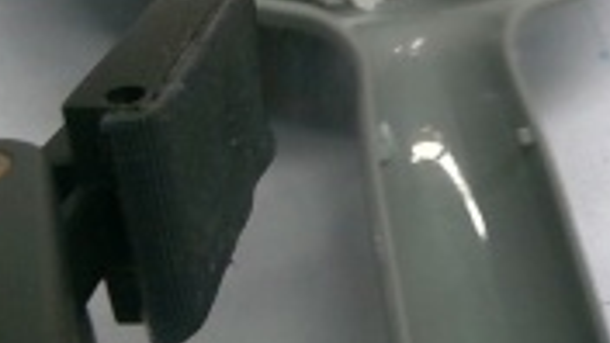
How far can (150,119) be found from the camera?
0.239 feet

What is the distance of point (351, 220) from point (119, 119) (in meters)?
0.072

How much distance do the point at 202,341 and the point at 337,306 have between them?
2.2 cm

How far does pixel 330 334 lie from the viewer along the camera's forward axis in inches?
5.17

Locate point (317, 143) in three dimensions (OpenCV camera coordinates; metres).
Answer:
(0.003, -0.005, 0.143)

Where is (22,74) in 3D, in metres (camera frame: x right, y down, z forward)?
(-0.048, -0.018, 0.143)

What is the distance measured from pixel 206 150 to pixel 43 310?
1.17 inches

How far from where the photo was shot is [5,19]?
0.480 ft

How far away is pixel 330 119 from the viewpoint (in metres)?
0.143

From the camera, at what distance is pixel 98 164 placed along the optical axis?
0.077 meters

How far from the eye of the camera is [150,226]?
0.077 metres

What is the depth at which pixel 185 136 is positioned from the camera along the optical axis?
0.078 metres

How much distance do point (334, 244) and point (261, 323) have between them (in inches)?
0.71

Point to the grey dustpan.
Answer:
[469,251]

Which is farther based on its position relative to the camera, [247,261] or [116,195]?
[247,261]

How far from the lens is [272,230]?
137mm
